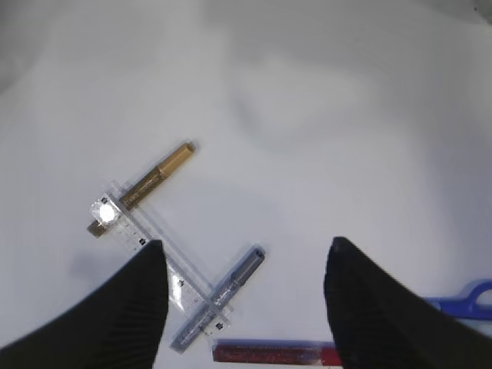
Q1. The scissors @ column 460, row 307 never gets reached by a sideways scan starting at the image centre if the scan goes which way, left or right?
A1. left

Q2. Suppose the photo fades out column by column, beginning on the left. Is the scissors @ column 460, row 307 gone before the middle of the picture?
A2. no

